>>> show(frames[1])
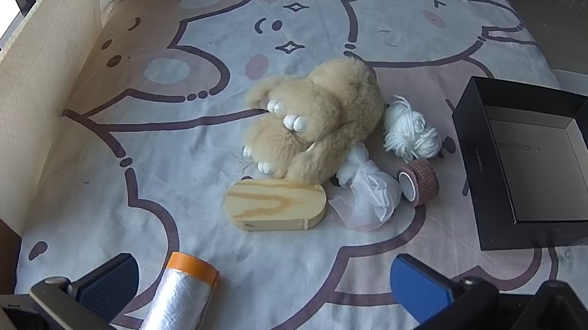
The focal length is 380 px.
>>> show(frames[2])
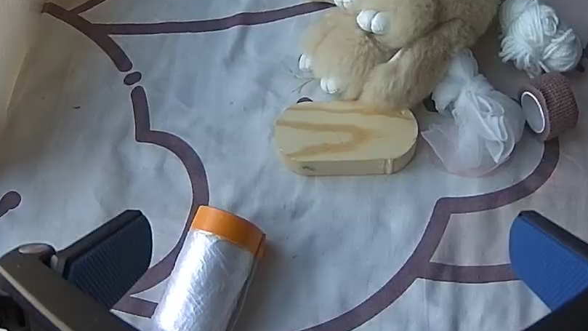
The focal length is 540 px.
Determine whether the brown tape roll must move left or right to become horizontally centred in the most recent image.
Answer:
left
